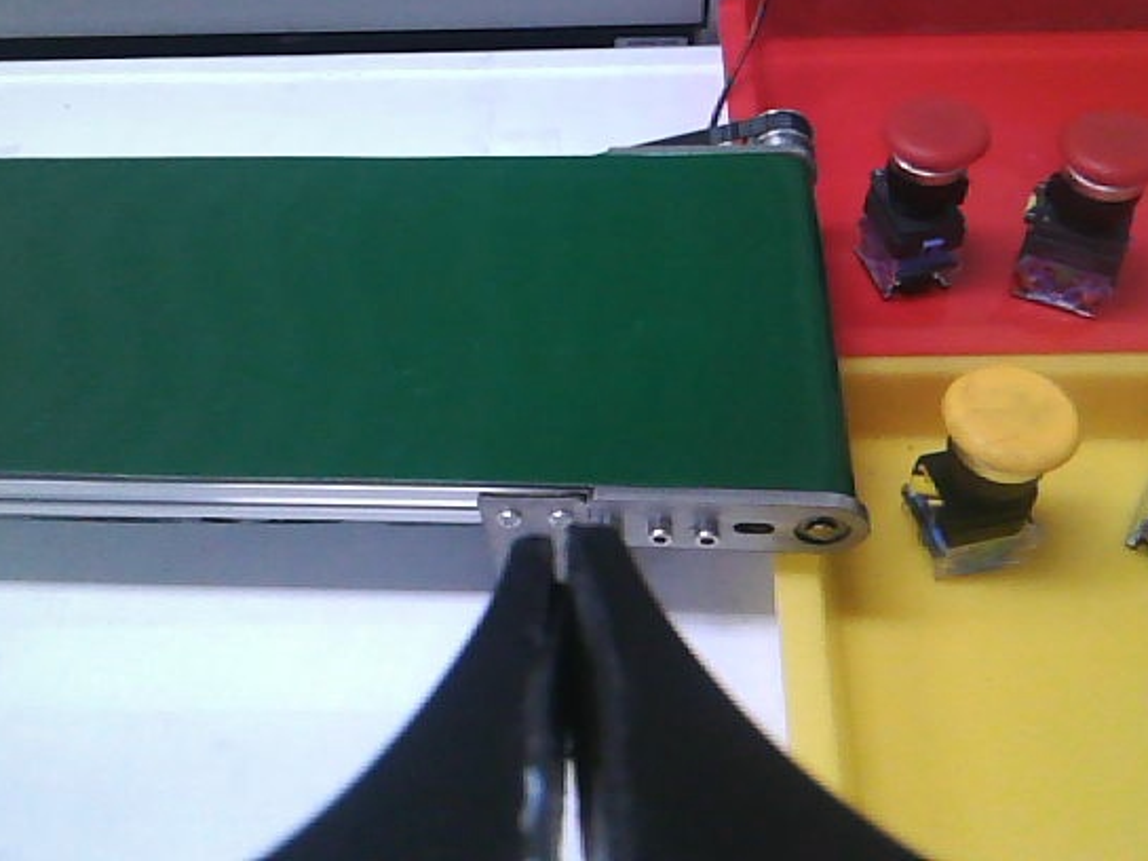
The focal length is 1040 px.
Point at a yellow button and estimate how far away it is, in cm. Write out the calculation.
Position in the image: (1011, 423)
Opposite edges: (955, 448), (1065, 393)
Size in pixels = sqrt((1065 - 955)^2 + (448 - 393)^2) = 123 px
Real size ≈ 3.7 cm
Depth = focal length * real size / size in pixels = 1040 * 3.7 / 123 = 31.3 cm
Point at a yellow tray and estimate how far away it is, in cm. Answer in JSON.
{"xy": [1039, 708], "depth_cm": 32.2}
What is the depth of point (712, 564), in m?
0.37
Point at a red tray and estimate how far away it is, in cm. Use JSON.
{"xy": [1043, 39], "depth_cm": 53.5}
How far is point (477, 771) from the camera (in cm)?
7.0
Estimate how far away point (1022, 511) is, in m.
0.33
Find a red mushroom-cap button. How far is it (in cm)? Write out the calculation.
Position in the image: (935, 134)
Opposite edges: (885, 136), (988, 136)
Size in pixels = 988 - 885 = 103 px
Real size ≈ 3.6 cm
Depth = focal length * real size / size in pixels = 1040 * 3.6 / 103 = 36.3 cm
